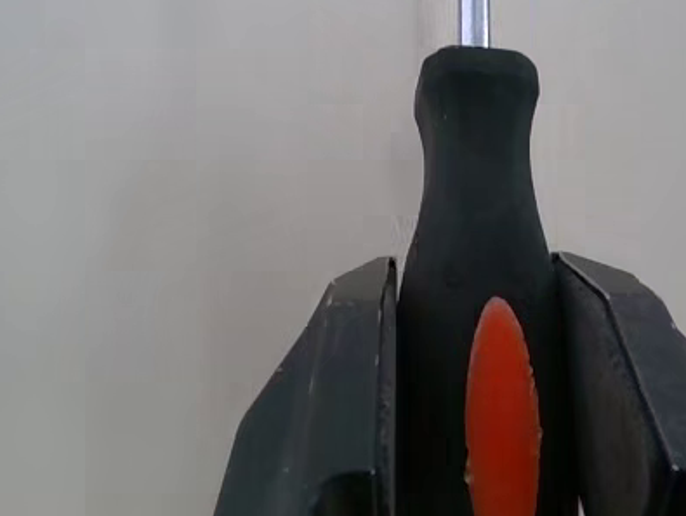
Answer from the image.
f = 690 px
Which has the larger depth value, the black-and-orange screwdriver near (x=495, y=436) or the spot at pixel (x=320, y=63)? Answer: The spot at pixel (x=320, y=63).
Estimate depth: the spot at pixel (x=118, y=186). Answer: 5.5 in.
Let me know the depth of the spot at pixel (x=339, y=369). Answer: 2.7 in.
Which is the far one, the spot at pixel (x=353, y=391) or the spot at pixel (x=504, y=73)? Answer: The spot at pixel (x=504, y=73).
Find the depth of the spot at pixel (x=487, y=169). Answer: 3.5 in.
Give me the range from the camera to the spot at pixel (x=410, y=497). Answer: 3.0 in.
